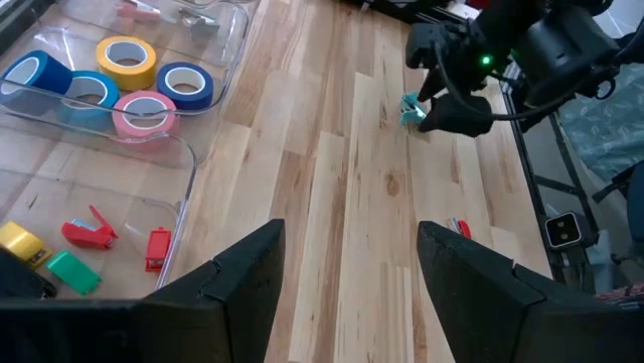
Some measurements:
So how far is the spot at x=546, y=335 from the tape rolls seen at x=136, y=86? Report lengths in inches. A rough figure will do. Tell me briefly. 17 inches
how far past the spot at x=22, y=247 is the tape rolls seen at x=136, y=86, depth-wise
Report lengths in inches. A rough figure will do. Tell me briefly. Just about 5 inches.
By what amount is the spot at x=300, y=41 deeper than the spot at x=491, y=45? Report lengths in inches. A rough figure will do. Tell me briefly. Roughly 7 inches.
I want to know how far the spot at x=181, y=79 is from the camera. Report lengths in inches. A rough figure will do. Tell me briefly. It's about 15 inches away.
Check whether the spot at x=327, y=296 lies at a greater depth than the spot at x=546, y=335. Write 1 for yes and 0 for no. 1
